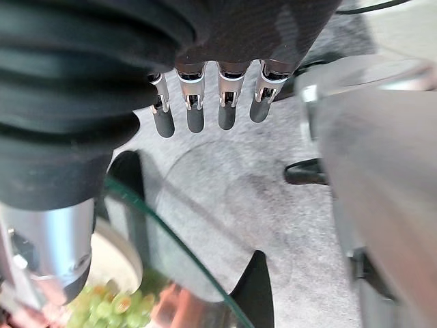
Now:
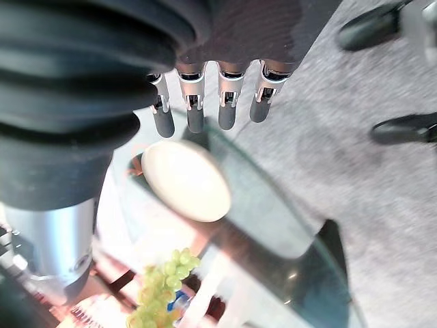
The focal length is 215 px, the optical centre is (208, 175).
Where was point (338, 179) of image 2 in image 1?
[262, 213]
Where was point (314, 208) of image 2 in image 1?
[244, 240]
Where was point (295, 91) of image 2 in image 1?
[220, 132]
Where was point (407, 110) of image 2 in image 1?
[313, 154]
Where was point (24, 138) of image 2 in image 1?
on the gripper
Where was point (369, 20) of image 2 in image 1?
hidden
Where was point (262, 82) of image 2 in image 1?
on the gripper
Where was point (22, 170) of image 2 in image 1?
on the gripper
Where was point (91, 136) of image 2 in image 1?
on the gripper
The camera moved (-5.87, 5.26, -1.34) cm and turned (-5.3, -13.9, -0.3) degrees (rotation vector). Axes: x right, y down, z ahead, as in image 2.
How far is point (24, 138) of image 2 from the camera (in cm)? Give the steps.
In image 1: it moves with the camera, so can't triangulate
Depth ≈ 4.8 cm
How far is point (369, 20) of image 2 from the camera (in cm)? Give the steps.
In image 1: hidden, so can't triangulate
Depth ≈ 45.1 cm
